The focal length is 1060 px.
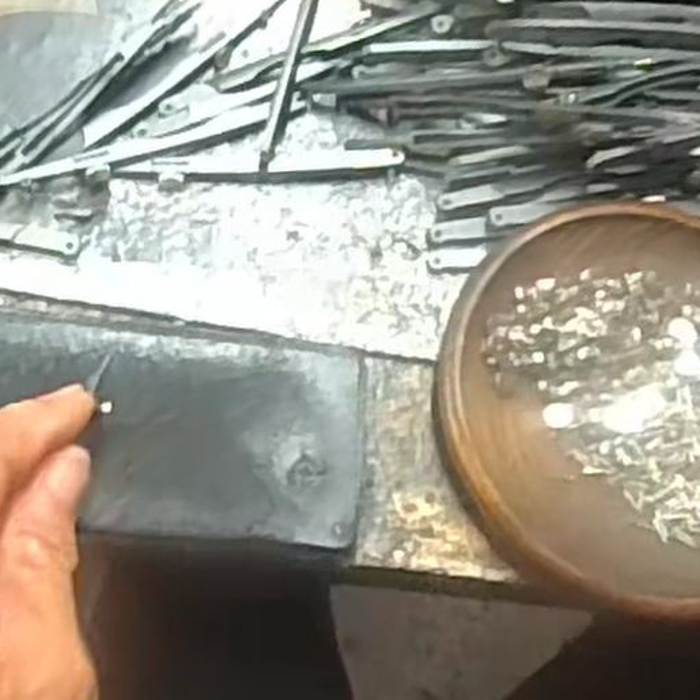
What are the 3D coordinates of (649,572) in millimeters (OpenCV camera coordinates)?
(79, 59, 306)

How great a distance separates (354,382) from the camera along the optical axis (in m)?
0.31

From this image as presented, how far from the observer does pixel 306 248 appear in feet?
1.09

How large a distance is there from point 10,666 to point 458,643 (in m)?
0.73

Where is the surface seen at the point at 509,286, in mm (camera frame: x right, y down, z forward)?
(46, -20, 321)

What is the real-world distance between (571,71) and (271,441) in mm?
147

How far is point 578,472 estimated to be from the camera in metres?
0.32

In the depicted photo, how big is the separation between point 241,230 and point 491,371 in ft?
0.28

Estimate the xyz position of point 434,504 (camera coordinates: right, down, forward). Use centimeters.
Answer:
(2.3, 4.3, 31.3)

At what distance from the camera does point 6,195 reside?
319mm

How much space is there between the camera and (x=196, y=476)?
293 millimetres

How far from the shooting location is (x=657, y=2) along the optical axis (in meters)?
0.33

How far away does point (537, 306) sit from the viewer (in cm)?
32.2

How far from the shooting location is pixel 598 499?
0.31 m

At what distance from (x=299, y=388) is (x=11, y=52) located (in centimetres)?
14.9

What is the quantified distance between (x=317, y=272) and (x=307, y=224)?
16mm

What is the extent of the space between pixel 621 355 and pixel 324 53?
13.4 cm

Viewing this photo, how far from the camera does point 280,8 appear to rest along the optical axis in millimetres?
358
